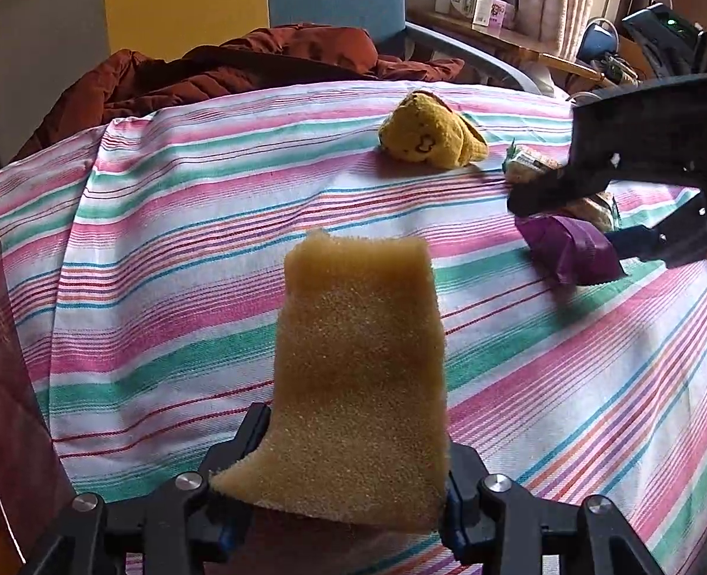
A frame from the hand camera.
The camera depth at the spot at (582, 206) is 22.9 centimeters.
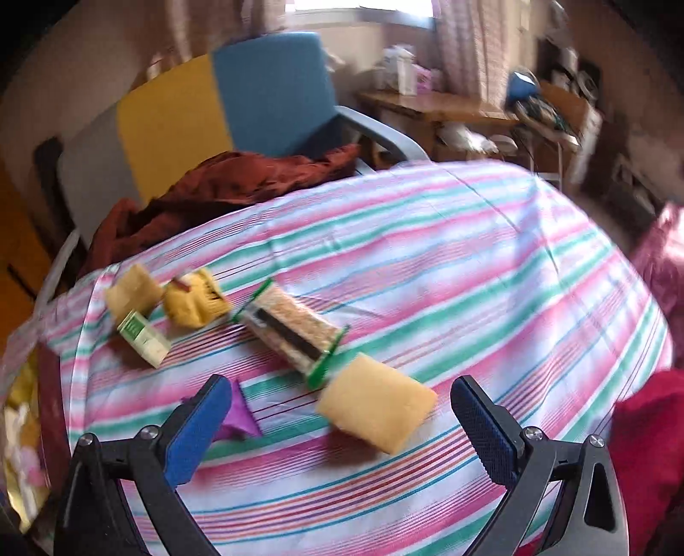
The camera depth at the spot at (472, 244) is 29.3 centimeters.
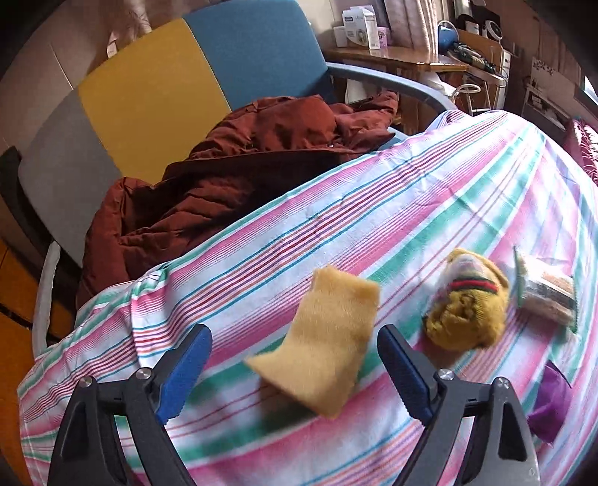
The camera depth at the spot at (339, 91) is 87.9 centimeters.
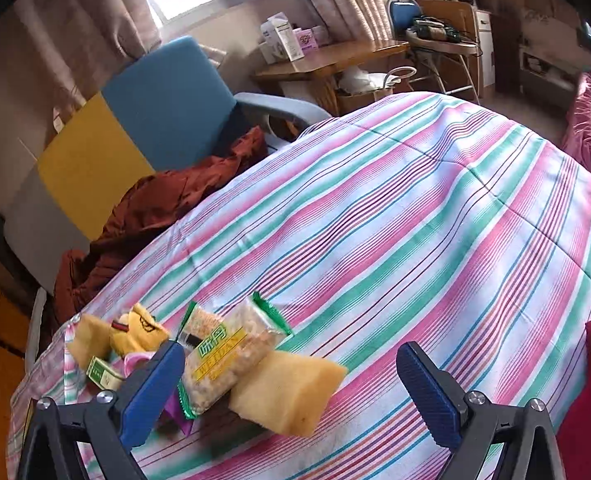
The camera depth at the spot at (251, 250) is 29.0 centimeters.
